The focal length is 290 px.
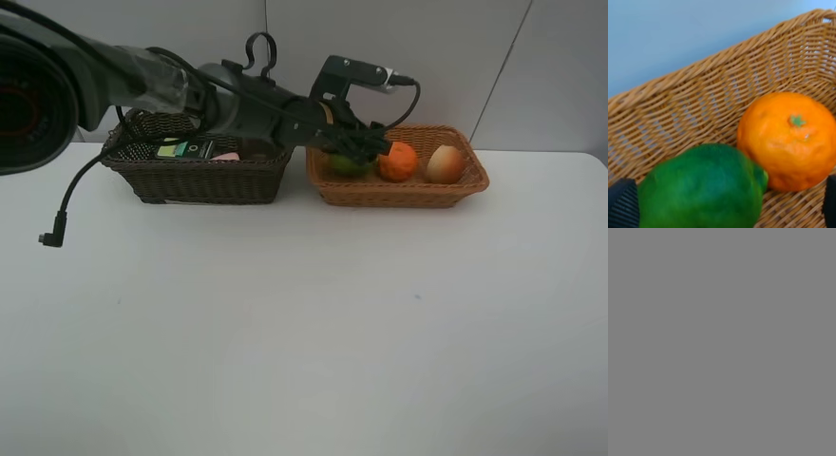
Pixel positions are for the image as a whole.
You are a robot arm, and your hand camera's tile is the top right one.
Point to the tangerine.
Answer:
[789,139]

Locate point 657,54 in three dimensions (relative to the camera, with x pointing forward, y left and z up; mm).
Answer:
(269, 60, 55)

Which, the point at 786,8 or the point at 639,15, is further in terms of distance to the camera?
the point at 786,8

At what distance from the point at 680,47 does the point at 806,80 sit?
14.0 centimetres

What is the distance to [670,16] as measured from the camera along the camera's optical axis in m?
0.249

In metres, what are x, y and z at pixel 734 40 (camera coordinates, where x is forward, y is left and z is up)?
(0.319, -0.013, 0.081)

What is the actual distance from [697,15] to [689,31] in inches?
0.68

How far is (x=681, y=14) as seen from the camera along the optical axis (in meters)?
0.254

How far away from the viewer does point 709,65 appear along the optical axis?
23.2 cm

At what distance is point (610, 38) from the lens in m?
0.231

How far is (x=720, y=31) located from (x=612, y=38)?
0.110 meters

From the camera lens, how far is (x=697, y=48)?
29.3 cm

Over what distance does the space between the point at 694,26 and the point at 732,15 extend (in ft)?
0.146

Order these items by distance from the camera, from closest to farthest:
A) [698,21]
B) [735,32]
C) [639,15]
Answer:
[639,15] < [698,21] < [735,32]

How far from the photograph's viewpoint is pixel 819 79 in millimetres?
319

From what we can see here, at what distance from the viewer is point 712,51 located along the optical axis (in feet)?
1.016

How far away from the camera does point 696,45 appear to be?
28.9 cm

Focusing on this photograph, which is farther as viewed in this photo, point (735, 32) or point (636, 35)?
point (735, 32)
